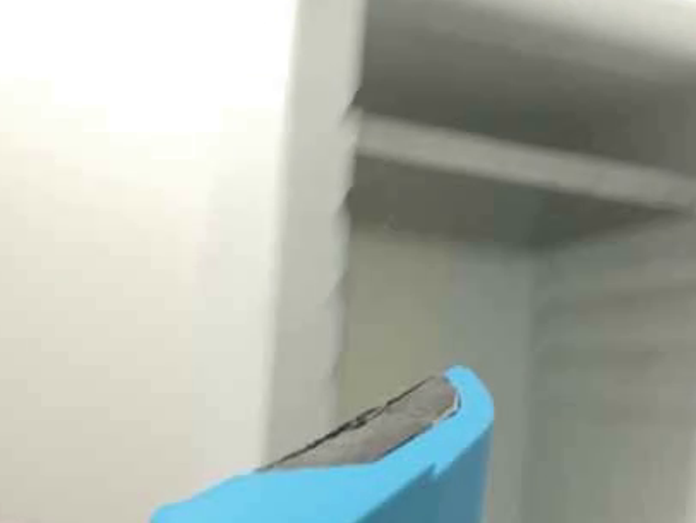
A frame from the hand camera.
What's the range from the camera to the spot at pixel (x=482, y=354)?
61.0 centimetres

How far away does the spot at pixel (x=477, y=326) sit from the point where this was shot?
61.0 centimetres

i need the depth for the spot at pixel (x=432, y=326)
60.1 centimetres

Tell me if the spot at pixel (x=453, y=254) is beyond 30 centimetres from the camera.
yes

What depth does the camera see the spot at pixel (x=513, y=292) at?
62.0 centimetres

